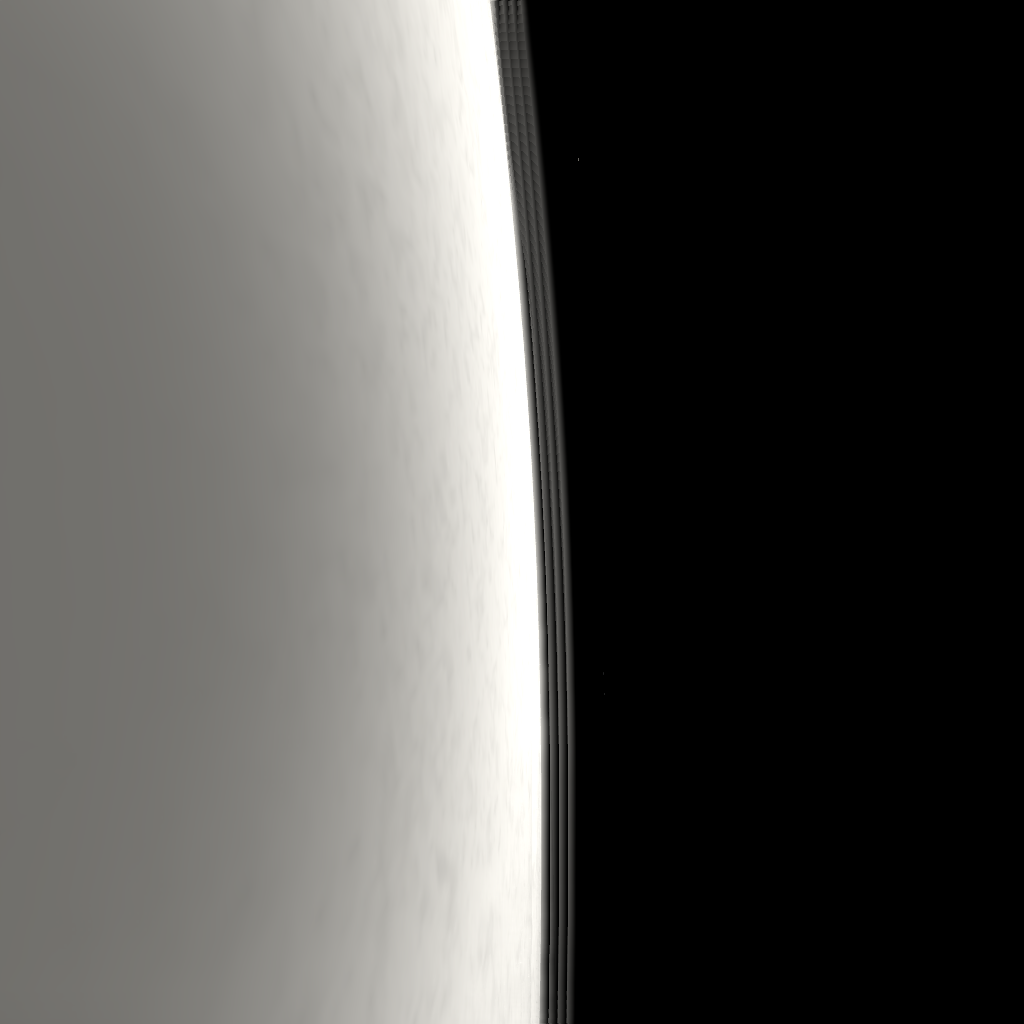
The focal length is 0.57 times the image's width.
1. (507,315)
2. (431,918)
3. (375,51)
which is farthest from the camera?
(507,315)

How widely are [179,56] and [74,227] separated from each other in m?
0.071

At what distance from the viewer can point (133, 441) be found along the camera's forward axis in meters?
0.135

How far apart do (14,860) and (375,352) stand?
233mm

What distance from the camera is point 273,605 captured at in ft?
0.620

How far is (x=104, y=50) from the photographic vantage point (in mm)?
132

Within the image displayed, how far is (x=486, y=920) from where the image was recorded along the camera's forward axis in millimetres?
478

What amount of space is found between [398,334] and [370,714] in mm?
196

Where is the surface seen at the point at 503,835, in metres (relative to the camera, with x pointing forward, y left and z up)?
(0.571, 0.008, -0.308)

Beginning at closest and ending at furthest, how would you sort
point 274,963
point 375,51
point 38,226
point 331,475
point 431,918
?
point 38,226 → point 274,963 → point 331,475 → point 375,51 → point 431,918

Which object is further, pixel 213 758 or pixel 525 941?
pixel 525 941

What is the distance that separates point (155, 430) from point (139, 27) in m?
0.096

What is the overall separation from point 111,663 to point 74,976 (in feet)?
0.189

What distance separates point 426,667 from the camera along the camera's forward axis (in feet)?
1.145

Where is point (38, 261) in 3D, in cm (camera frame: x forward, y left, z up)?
(11.3, 9.0, 4.7)

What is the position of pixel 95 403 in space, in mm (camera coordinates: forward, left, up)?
(125, 87, 23)

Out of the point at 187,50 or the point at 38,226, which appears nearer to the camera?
the point at 38,226

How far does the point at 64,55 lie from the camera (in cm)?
12.1

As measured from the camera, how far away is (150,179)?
0.144m

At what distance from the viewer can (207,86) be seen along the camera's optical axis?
16.8 cm

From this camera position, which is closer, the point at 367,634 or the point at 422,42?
the point at 367,634

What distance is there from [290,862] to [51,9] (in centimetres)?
22.5

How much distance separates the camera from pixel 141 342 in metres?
0.139
